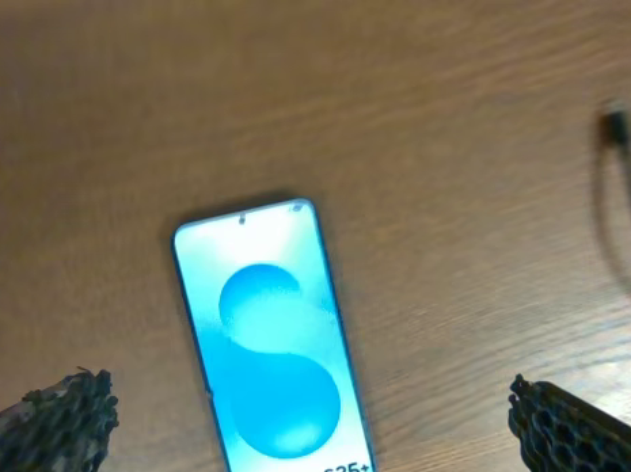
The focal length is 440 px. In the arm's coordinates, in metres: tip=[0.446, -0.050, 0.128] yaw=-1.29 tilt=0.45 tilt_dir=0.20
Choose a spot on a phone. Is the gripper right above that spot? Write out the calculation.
Phone: pixel (262, 309)
Going straight down, the gripper lands at: (310, 308)
Gap right in the picture ≈ -0.025 m
Gap up in the picture ≈ -0.001 m
Picture right, in the arm's axes = (cos(yaw), sin(yaw)) = (cos(-1.29), sin(-1.29)) = (0.277, -0.961)
Picture up, in the arm's axes = (-sin(yaw), cos(yaw)) = (0.961, 0.277)
Move = gap right × picture right + gap up × picture up = -0.025 × (0.277, -0.961) + (-0.001) × (0.961, 0.277) = (-0.008, 0.024) m
Target = tip + move = (0.446, -0.050) + (-0.008, 0.024) = (0.438, -0.026) m
Length of the move = √((-0.008)² + 0.024²) = 0.025 m
Lined up (within 0.02 m)? 0.025 ≥ 0.02, so no
